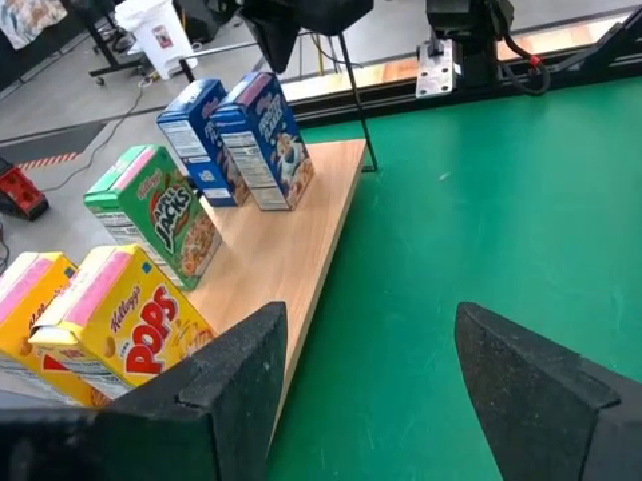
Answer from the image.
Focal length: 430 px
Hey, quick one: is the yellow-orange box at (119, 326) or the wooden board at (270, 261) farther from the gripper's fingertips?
wooden board
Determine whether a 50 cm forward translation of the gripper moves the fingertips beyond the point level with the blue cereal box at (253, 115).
Yep.
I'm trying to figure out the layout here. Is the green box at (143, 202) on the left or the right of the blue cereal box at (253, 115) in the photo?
left
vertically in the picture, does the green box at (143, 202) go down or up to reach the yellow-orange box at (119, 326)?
down
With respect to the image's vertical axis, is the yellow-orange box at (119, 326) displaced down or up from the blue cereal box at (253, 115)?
down
